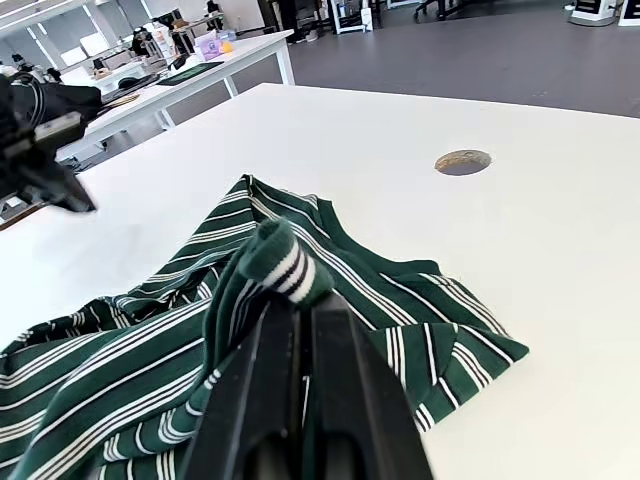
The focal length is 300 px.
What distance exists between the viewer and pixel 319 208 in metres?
0.310

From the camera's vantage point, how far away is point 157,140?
2.192ft

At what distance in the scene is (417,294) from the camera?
212 millimetres

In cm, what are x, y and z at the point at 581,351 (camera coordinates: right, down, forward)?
(14.3, 5.0, 16.4)

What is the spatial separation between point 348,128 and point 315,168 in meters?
0.106

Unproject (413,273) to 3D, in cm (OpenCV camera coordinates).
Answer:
(7.0, 1.1, 22.3)

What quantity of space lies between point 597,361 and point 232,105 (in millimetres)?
740

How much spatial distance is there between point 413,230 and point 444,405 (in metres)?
0.150

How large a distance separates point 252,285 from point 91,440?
0.615 feet

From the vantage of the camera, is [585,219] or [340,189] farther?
[340,189]

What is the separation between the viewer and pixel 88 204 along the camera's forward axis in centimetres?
27.3

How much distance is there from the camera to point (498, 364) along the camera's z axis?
16.4 centimetres

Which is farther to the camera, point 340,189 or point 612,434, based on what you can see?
point 340,189

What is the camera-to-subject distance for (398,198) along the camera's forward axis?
305mm

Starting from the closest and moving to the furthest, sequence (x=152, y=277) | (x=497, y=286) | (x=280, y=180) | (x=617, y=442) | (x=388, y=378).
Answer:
(x=388, y=378)
(x=617, y=442)
(x=497, y=286)
(x=152, y=277)
(x=280, y=180)

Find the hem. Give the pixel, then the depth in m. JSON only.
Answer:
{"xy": [282, 261], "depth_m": 0.080}

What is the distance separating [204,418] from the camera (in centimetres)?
6.0

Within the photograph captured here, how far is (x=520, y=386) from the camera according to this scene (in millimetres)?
160
